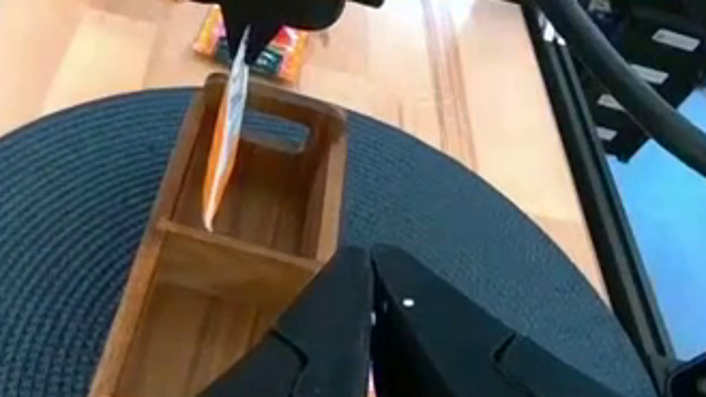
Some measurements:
Which is closer: the point at <11, 314>, the point at <552, 84>?
A: the point at <552, 84>
B: the point at <11, 314>
B: the point at <11, 314>
Given the point at <331, 172> and the point at <368, 151>, return the one farther from the camera.
A: the point at <331, 172>
B: the point at <368, 151>
B: the point at <368, 151>
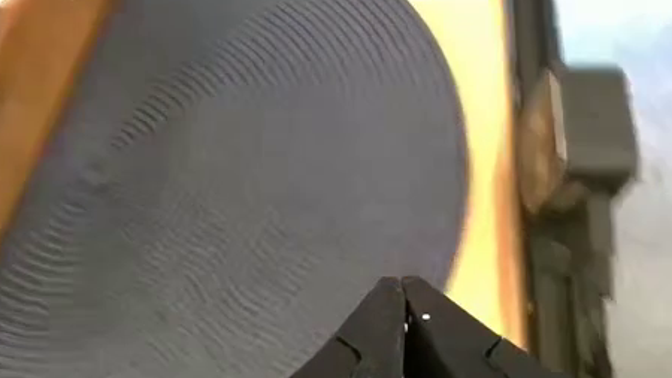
Which is closer: the point at <644, 138>, the point at <308, 221>?
A: the point at <644, 138>
B: the point at <308, 221>
B: the point at <308, 221>
Given the point at <595, 39> and the point at <498, 220>, return the one farther from the camera.
A: the point at <498, 220>
B: the point at <595, 39>
B: the point at <595, 39>
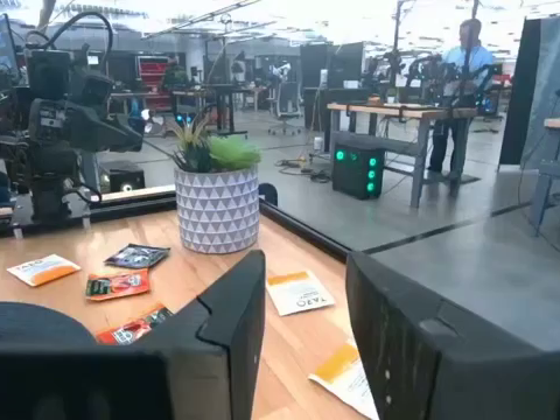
Which is closer: the point at <299, 298>, the point at <441, 146>?
A: the point at <441, 146>
B: the point at <299, 298>
B: the point at <299, 298>
Given the point at <173, 104> and the point at <482, 86>, return the one farther from the camera.
A: the point at <482, 86>
B: the point at <173, 104>
B: the point at <173, 104>
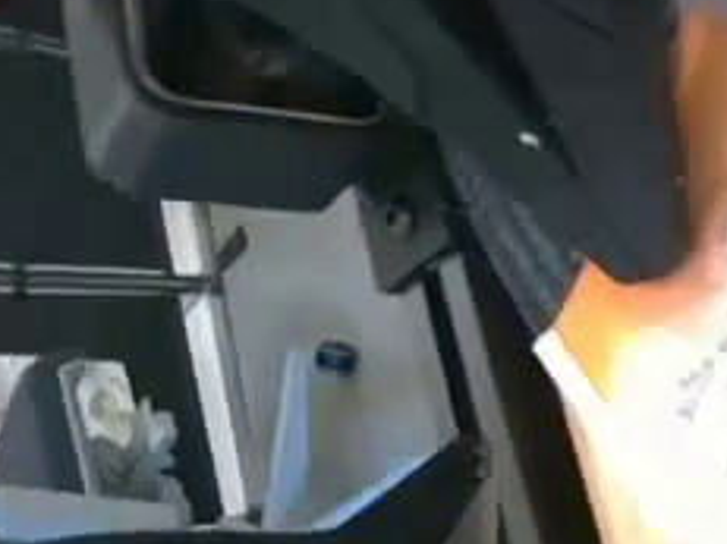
Which is closer: the point at <11, 237>, the point at <338, 278>?
A: the point at <11, 237>
B: the point at <338, 278>
B: the point at <338, 278>
Given the point at <124, 86> and the point at <118, 256>, return the one farther from the camera.
A: the point at <124, 86>
B: the point at <118, 256>
B: the point at <118, 256>
